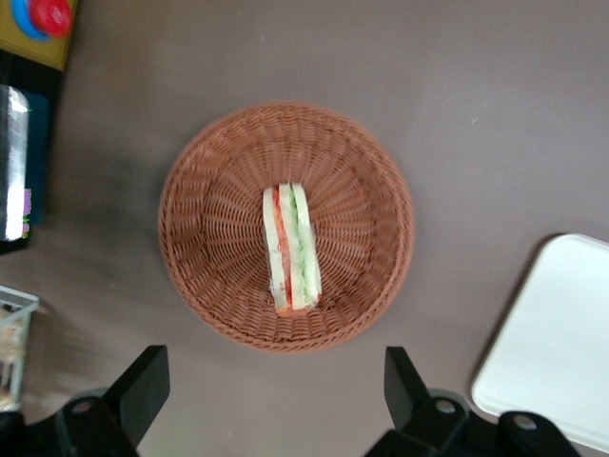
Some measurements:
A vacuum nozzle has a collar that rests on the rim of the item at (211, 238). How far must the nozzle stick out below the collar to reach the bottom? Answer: 4.3 cm.
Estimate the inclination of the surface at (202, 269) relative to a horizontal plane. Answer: 55°.
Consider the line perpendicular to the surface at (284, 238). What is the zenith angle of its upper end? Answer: 38°.
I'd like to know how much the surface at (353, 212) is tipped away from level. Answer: 11°.
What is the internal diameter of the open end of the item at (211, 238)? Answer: 27.5 cm.
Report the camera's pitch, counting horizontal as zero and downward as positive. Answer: 77°.
